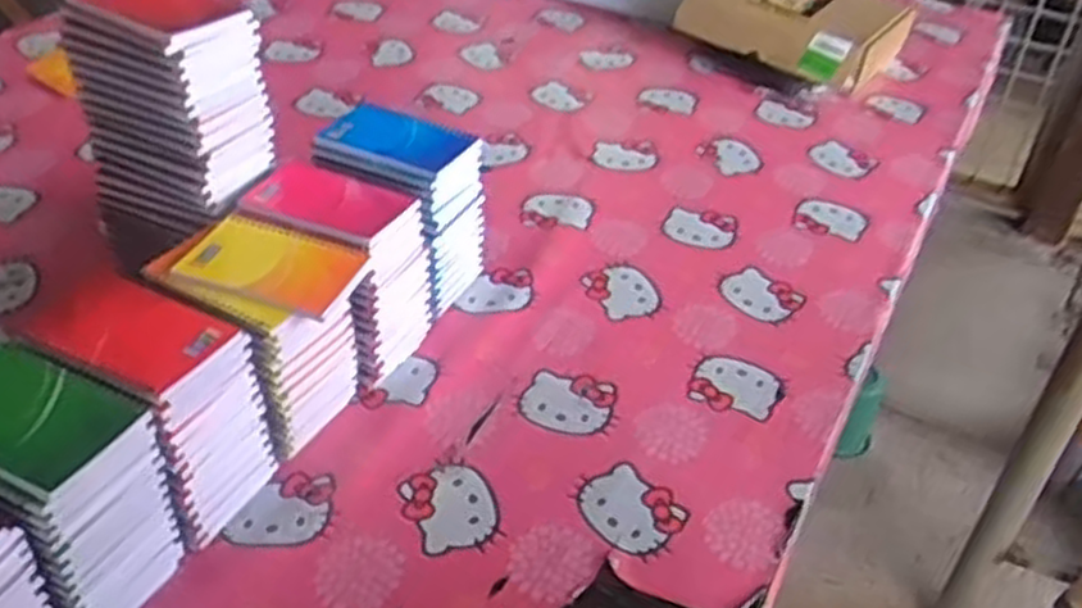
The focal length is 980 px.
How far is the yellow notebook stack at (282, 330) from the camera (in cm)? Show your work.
Edges: (203, 229), (339, 413)
Actual size ~ 18.6 cm
Apparent size = sqrt((339 - 203)**2 + (413 - 229)**2) = 229 px
Depth = focal length * actual size / apparent size = 980 * 18.6 / 229 = 79.6 cm
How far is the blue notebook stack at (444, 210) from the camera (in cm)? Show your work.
Edges: (353, 107), (480, 274)
Actual size ~ 20.0 cm
Apparent size = sqrt((480 - 353)**2 + (274 - 107)**2) = 210 px
Depth = focal length * actual size / apparent size = 980 * 20.0 / 210 = 93.3 cm
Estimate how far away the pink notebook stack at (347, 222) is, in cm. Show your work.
Edges: (283, 164), (416, 350)
Actual size ~ 20.2 cm
Apparent size = sqrt((416 - 283)**2 + (350 - 164)**2) = 229 px
Depth = focal length * actual size / apparent size = 980 * 20.2 / 229 = 86.4 cm
